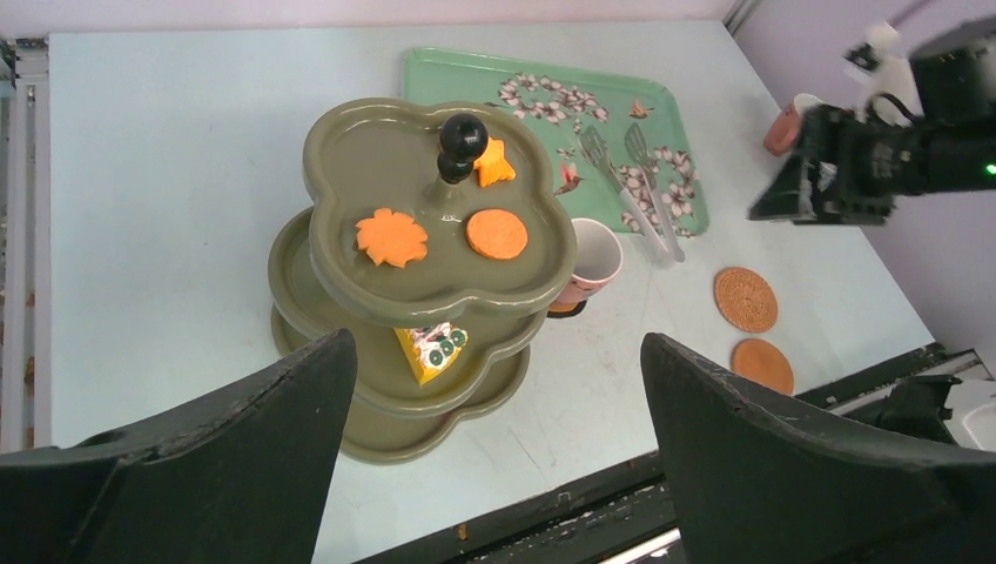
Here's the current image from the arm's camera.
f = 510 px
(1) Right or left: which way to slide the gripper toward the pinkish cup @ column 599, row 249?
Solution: Right
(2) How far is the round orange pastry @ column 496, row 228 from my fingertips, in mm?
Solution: 213 mm
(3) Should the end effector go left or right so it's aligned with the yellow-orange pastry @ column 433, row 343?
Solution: Left
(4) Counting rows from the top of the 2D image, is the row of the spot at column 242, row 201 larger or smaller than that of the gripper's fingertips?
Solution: Smaller
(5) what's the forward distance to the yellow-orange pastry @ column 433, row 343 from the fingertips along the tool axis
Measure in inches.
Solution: 5.2 in
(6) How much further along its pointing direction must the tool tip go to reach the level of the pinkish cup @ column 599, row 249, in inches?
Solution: 12.3 in
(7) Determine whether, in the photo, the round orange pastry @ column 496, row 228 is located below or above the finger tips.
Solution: Above
